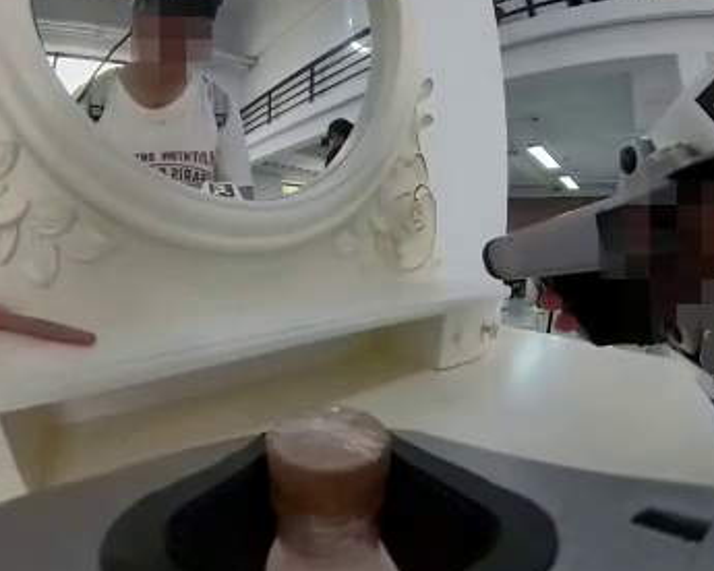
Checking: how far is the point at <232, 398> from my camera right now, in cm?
28.5

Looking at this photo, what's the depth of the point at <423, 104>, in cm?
46.3

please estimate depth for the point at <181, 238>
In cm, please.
23.3

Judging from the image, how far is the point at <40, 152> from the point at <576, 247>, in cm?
34.9

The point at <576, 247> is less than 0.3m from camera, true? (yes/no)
Yes

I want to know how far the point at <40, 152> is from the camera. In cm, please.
14.6

